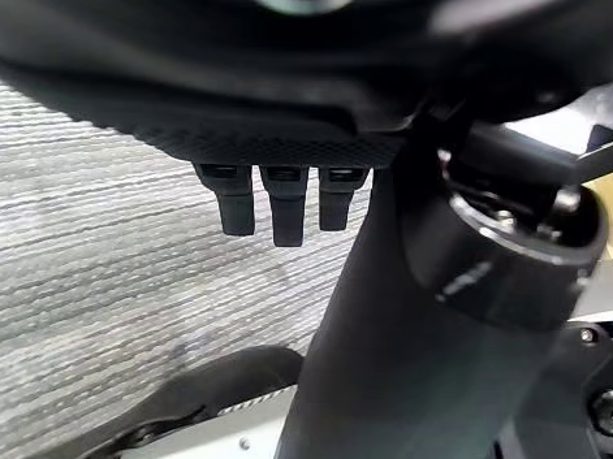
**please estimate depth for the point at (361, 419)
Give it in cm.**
7.7 centimeters.

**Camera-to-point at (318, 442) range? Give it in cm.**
8.7 centimeters.

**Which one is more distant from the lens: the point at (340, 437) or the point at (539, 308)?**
The point at (340, 437).

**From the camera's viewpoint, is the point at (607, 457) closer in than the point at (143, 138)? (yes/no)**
No.

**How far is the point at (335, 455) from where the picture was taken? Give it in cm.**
8.5 centimeters.

